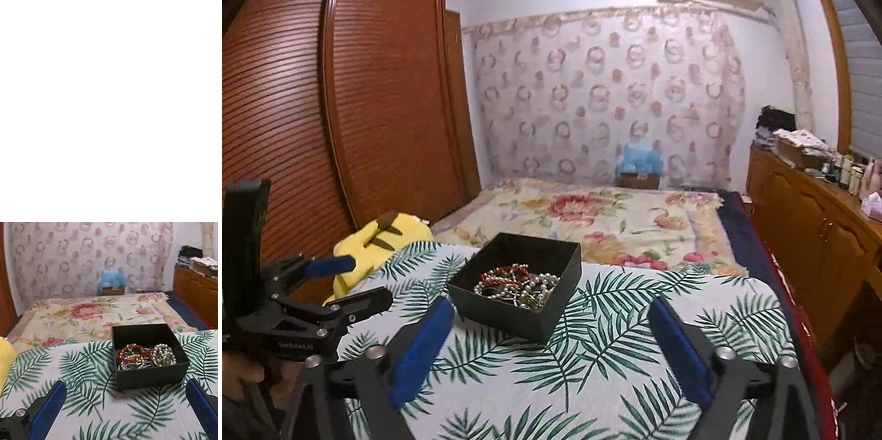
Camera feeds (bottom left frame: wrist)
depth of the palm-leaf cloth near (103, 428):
7.5 inches
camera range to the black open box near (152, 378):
9.2 inches
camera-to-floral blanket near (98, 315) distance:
44.6 inches
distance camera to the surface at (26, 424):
2.3 inches
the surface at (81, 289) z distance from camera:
81.2 inches
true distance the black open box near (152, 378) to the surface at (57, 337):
30.4 inches
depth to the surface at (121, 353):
11.5 inches
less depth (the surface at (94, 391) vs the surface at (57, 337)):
The surface at (94, 391)
